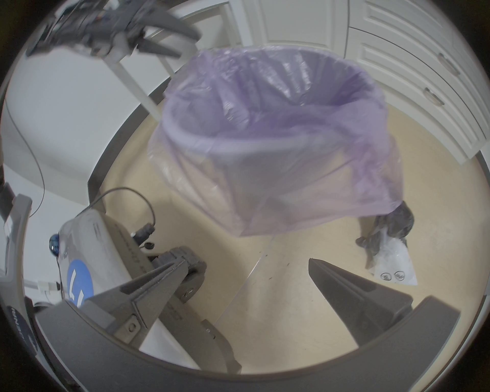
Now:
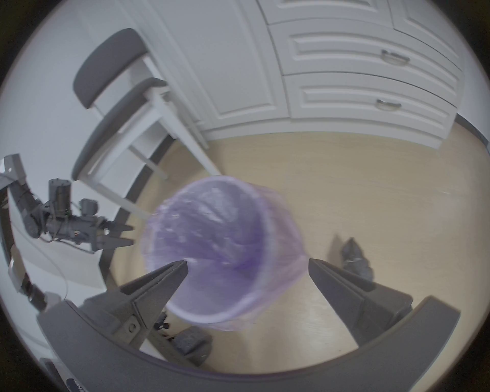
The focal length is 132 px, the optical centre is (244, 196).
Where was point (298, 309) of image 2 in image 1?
[325, 247]
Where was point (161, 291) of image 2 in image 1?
on the gripper
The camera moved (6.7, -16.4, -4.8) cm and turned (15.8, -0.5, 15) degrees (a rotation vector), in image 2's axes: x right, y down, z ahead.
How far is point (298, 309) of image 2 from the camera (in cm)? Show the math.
Match in image 1: (325, 247)
Lens distortion: too large to triangulate
Depth by eye ≈ 25.6 cm
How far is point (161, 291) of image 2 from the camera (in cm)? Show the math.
Match in image 1: it moves with the camera, so can't triangulate
Depth by eye ≈ 5.8 cm
